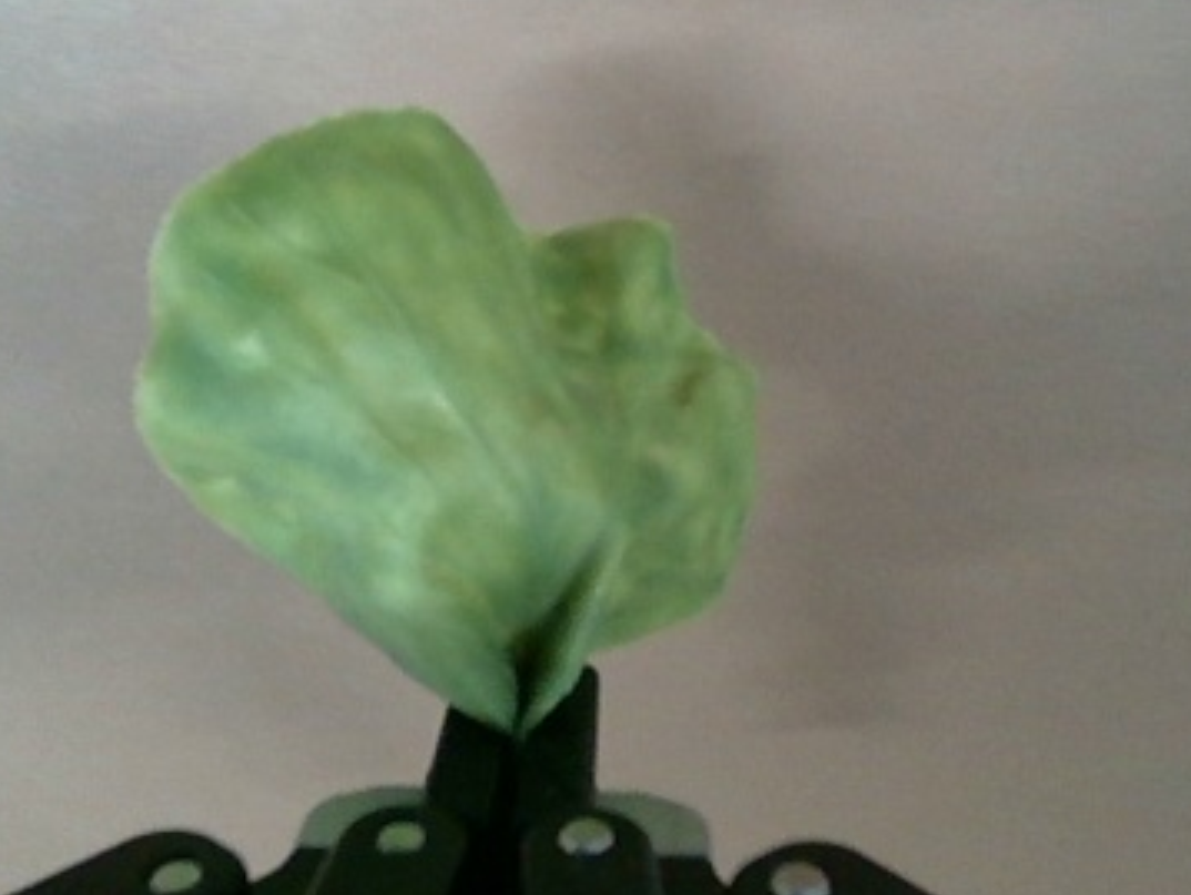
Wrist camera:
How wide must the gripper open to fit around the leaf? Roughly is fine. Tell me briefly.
The real-world width of the leaf is close to 6 cm.

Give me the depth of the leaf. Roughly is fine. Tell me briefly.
The leaf is at a depth of 14 cm.

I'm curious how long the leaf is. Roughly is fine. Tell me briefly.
Along its longest axis, the leaf measures 8 cm.

